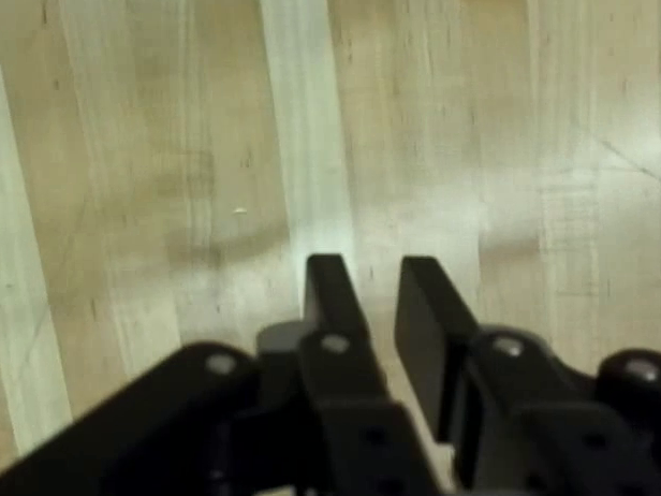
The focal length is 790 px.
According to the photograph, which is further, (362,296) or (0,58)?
(362,296)

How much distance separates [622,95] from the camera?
13.44 inches

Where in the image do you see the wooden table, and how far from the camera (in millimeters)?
(130,163), 319 millimeters

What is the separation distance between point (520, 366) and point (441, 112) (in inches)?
8.66

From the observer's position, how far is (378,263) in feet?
1.133

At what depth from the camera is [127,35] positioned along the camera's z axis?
307 mm

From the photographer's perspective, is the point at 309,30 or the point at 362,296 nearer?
the point at 309,30

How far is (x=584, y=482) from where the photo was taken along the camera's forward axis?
9.4 centimetres

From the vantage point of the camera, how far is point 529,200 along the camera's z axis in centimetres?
34.7

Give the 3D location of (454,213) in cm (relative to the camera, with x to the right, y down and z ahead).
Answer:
(5.2, -1.5, 34.5)

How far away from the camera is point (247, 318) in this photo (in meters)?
0.343

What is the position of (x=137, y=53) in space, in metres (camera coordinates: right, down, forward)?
(-0.078, -0.079, 0.309)

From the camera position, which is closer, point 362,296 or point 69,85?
point 69,85

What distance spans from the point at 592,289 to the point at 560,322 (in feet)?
0.066

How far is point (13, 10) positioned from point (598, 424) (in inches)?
10.85

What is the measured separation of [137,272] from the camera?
1.087ft

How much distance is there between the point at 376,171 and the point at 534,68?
0.077 meters

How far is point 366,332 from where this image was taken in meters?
0.136
